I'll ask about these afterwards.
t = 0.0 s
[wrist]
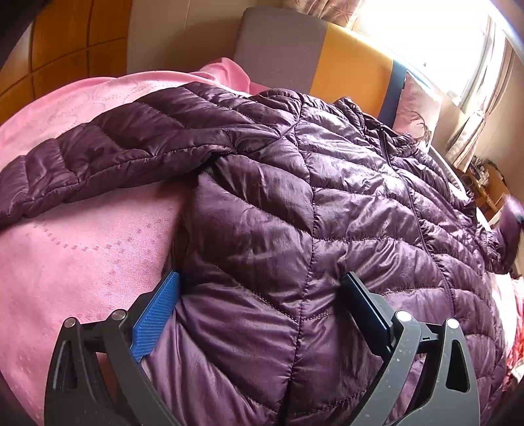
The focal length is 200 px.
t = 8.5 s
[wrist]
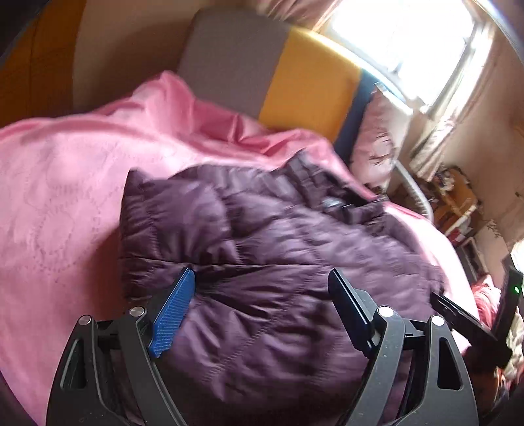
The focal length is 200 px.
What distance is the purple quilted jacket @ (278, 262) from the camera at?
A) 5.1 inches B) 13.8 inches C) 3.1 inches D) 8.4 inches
A
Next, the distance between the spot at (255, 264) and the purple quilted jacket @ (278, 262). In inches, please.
0.6 inches
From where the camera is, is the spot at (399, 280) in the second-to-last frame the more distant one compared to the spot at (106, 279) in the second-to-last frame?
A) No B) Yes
B
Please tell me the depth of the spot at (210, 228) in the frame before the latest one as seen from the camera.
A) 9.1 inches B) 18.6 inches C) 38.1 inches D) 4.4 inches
D
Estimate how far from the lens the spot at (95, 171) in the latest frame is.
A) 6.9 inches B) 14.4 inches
A
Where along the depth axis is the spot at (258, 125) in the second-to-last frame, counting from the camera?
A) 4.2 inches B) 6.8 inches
B
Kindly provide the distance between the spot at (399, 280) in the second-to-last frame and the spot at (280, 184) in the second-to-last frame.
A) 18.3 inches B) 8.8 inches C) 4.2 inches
C
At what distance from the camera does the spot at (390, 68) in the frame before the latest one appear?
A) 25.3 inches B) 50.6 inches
A
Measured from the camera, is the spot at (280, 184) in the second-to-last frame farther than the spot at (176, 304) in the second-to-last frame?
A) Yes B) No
A
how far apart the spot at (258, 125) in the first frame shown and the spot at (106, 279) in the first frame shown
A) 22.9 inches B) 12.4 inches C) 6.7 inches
C
